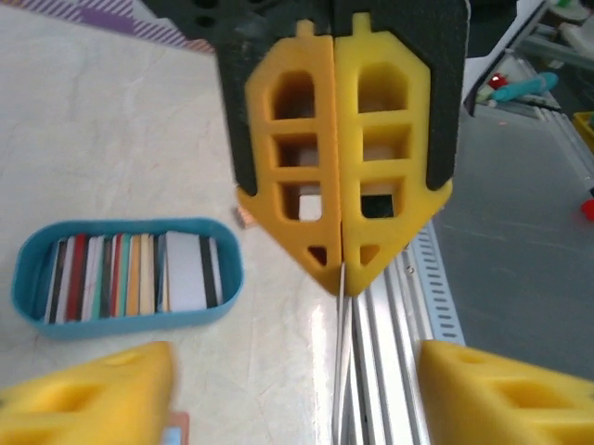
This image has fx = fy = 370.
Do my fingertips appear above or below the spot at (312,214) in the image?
Below
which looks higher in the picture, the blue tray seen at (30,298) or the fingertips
The blue tray seen at (30,298)
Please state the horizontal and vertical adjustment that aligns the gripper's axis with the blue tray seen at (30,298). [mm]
222 mm to the left, 119 mm down
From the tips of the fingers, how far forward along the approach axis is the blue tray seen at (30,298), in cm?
About 17.9 cm
